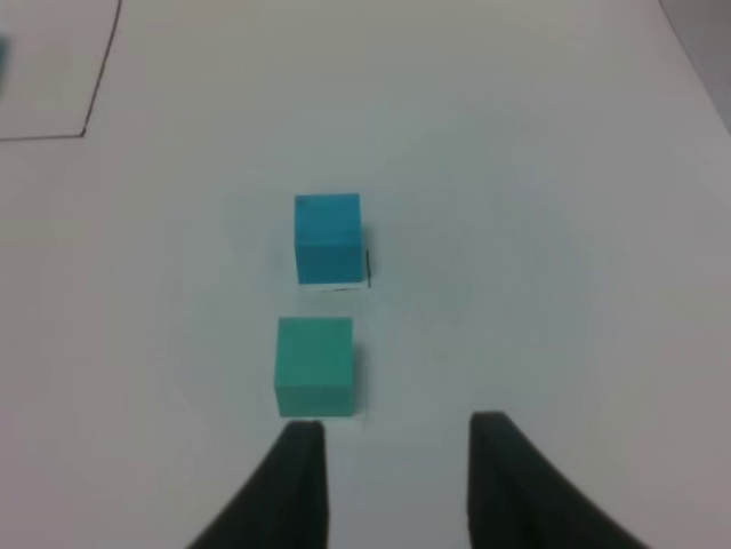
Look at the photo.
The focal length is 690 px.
Q: Measure the gap from the fingertips to the sky-blue cube at pixel x=329, y=237. Roughly is fine. Say it as you would aloud.
A: twelve inches
Q: Left or right of the gripper: the teal-green cube at pixel x=314, y=366?
A: left
Q: How far is the teal-green cube at pixel x=314, y=366 beyond where the jaws currently end, along the gripper axis? Roughly is fine. Say it as you would aloud.
A: nine inches
